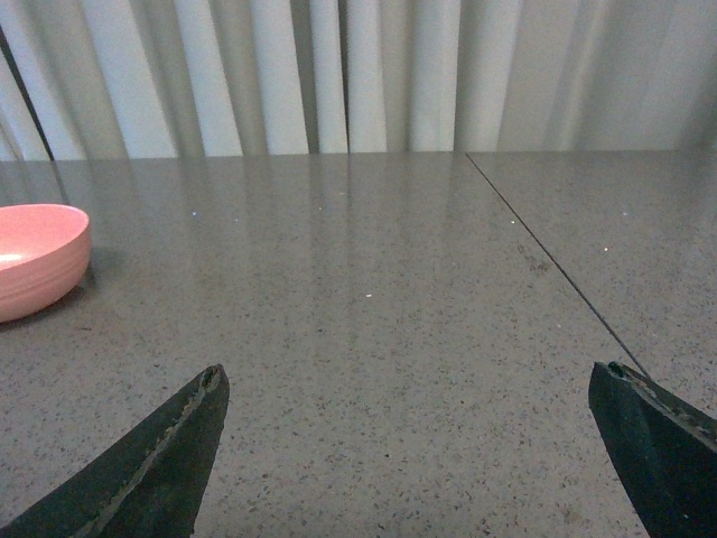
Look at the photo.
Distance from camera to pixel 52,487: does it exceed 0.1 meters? Yes.
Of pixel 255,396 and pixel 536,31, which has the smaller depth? Pixel 255,396.
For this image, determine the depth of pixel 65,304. 0.341 meters.
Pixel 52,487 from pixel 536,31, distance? 0.752 meters.
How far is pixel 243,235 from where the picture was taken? 0.449 meters.
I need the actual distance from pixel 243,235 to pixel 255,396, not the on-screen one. 0.227 meters.
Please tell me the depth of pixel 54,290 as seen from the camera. 0.315 meters.
